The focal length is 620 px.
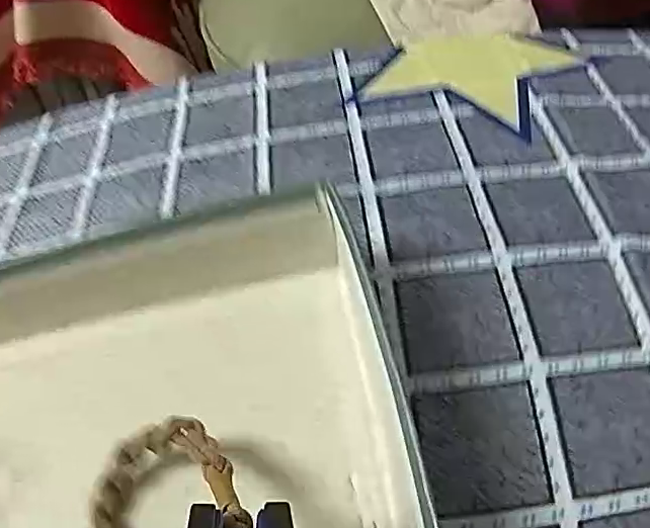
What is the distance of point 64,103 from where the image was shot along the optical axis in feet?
2.541

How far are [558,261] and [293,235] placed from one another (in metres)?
0.088

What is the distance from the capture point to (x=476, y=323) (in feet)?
0.606

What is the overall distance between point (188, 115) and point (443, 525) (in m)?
0.220

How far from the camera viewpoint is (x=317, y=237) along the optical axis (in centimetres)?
19.3

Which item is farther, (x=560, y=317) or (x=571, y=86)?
(x=571, y=86)

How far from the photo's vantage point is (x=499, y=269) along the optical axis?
0.198 m

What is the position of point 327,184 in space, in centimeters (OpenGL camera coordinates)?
(0.1, 2.3, -18.2)

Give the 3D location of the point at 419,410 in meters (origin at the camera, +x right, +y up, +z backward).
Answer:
(0.026, -0.039, -0.167)

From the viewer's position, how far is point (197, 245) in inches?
7.44

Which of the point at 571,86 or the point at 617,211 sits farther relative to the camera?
the point at 571,86

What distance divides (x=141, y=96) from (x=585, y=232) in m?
0.225

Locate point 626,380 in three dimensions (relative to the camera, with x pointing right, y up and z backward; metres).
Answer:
(0.088, -0.030, -0.164)

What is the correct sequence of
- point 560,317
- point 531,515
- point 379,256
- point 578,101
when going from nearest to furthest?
point 531,515 → point 560,317 → point 379,256 → point 578,101

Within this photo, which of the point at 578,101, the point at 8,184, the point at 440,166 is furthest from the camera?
the point at 8,184

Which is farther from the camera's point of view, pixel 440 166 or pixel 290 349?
pixel 440 166

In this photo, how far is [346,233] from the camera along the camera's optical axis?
0.559 feet

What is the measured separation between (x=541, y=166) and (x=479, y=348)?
91 millimetres

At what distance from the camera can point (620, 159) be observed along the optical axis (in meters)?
0.229

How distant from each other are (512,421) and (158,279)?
0.116 metres

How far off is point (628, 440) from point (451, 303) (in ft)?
0.224

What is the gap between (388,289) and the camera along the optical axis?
0.198 metres

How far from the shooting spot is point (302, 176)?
0.245 metres
